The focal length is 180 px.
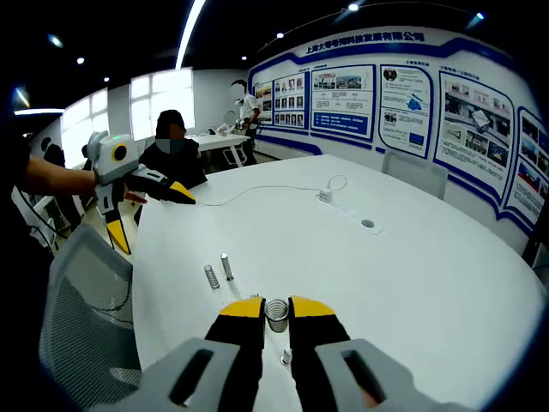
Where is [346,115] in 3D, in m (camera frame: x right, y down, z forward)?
(0.947, -1.339, 2.112)

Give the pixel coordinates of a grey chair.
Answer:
[87, 300]

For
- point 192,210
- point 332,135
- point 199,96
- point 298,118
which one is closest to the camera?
point 192,210

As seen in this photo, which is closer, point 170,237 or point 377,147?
point 170,237

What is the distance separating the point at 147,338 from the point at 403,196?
36.42 inches

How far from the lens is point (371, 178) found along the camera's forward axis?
2.679 ft

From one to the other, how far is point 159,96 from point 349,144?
4329 millimetres

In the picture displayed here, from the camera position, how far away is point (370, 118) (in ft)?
6.01

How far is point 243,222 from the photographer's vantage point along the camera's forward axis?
18.67 inches

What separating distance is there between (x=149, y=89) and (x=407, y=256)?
202.97 inches

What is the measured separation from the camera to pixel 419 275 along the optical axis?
28.5 cm

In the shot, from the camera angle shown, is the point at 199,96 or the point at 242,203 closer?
the point at 242,203

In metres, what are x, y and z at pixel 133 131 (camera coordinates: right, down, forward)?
(-3.477, -1.941, 2.979)

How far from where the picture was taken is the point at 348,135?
7.263 ft

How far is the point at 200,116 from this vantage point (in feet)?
12.41

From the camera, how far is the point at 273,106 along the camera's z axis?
11.239 ft

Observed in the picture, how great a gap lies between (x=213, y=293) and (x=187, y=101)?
15.654 feet

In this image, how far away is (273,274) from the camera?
32.4cm
